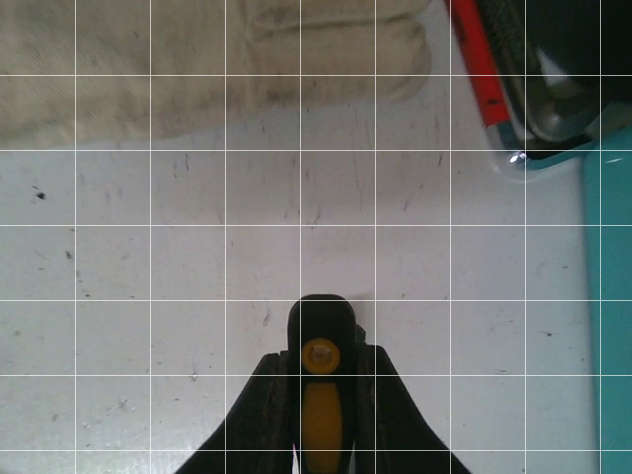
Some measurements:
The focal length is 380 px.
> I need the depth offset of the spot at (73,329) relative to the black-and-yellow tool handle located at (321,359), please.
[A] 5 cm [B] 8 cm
[B]
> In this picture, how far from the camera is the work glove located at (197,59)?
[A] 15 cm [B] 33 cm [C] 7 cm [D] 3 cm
[A]
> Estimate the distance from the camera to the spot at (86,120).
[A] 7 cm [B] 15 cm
[B]
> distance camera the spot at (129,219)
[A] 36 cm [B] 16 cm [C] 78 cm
[B]
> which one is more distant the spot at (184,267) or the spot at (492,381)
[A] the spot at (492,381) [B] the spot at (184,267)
[A]
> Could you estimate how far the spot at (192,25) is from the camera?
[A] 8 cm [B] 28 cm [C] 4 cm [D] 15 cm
[D]
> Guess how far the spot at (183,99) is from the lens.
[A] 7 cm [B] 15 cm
[B]
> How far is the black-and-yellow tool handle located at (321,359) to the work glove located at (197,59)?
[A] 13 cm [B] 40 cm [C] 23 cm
[A]
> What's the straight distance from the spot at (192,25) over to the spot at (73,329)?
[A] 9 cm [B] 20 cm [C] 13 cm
[C]
